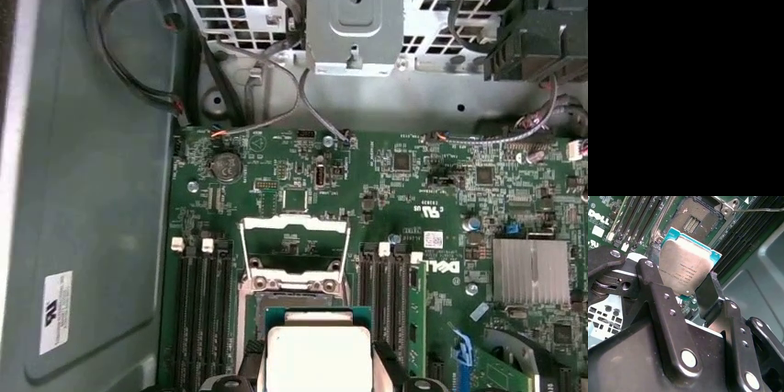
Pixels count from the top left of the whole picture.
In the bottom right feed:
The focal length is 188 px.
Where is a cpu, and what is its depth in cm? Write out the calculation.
Pixel: (683, 265)
Edge pixels: (660, 251), (705, 277)
Size in pixels = sqrt((705 - 660)^2 + (277 - 251)^2) = 52 px
Physical size ≈ 4.2 cm
Depth = focal length * physical size / size in pixels = 188 * 4.2 / 52 = 15.2 cm
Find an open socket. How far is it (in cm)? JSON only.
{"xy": [695, 220], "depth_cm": 22.3}
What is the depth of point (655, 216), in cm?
22.1
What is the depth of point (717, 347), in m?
0.084
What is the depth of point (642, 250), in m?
0.248
